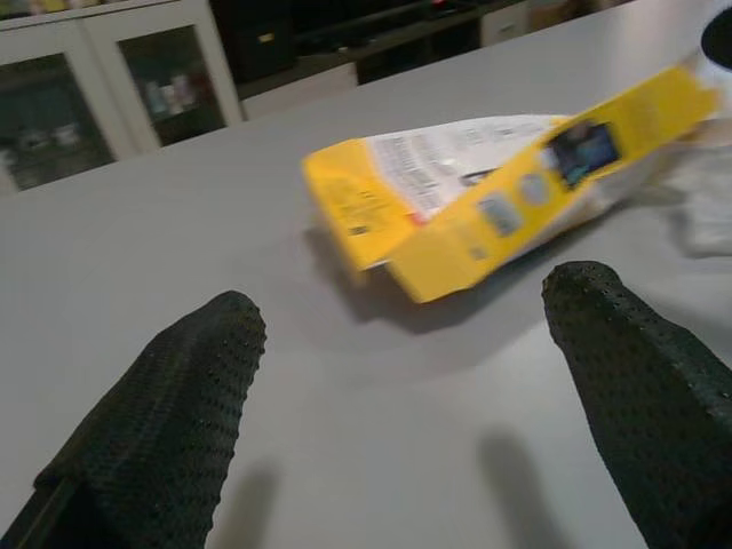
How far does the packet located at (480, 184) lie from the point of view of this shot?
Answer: 19.5 centimeters
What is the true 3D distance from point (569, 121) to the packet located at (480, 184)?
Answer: 5.6 centimeters
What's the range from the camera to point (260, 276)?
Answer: 25.3 centimeters
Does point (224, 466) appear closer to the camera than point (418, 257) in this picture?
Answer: Yes
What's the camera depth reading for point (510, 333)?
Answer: 18.6 centimeters
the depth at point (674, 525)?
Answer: 6.2 centimeters
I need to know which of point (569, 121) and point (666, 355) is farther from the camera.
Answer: Point (569, 121)
